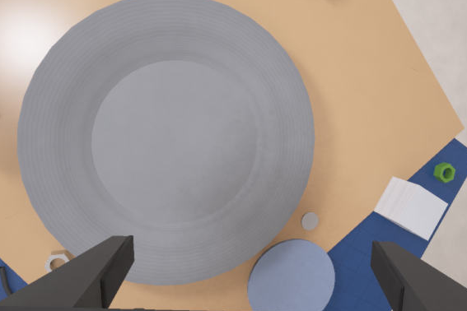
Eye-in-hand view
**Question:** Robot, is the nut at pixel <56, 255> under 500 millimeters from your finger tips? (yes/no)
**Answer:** yes

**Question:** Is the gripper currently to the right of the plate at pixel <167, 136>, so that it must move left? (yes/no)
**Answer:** yes

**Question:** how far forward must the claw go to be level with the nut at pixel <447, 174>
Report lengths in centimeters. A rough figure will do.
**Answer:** 35

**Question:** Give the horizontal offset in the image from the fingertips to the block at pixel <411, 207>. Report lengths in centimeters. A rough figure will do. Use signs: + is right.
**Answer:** 16

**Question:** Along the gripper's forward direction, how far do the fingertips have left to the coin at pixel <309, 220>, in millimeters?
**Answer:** 295

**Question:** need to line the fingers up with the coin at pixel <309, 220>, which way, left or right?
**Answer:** right

